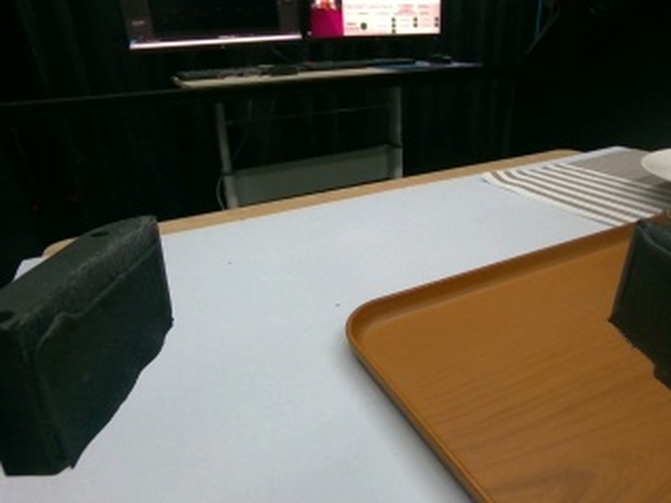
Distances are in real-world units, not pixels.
### I'd like to know the distance between the spot at pixel (214,432) and the spot at pixel (453,474). Roughly is fine. Tell me briefly.
Just about 11 centimetres.

### Tell me the distance from the viewpoint to the spot at pixel (338,300). Roughly is fine. Tell me briefly.
Maybe 32 centimetres.

### In this picture, how far from the camera is the spot at pixel (214,432)? Roughly is fine. Tell me briefly.
22 centimetres.

